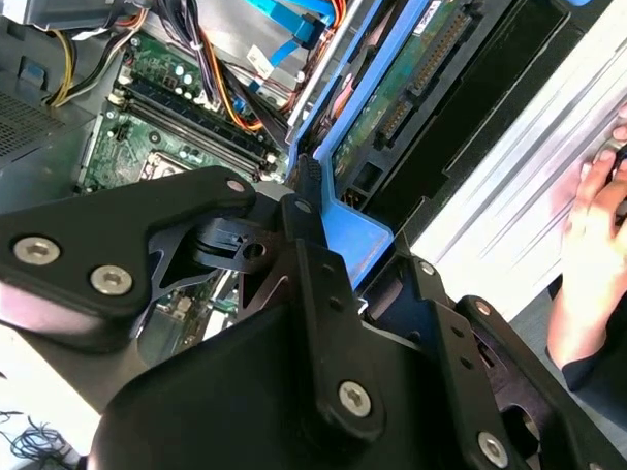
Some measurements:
[request] Depth estimate for the surface at x=72, y=363, please.
A. 131 millimetres
B. 64 millimetres
[reply] B. 64 millimetres
[request] Which is the closer of the two, the surface at x=404, y=332 or the surface at x=197, y=321?
A. the surface at x=197, y=321
B. the surface at x=404, y=332
[reply] B. the surface at x=404, y=332
[request] Give the 3D distance separating the surface at x=595, y=265 and the surface at x=481, y=170.
A. 56 millimetres
B. 240 millimetres
C. 148 millimetres
D. 91 millimetres
[reply] C. 148 millimetres
[request] More than 30 millimetres between the camera and the surface at x=284, y=430?
A. No
B. Yes
[reply] B. Yes
[request] What distance is the surface at x=481, y=170 from the camera at?
A. 701 millimetres
B. 419 millimetres
C. 250 millimetres
[reply] B. 419 millimetres
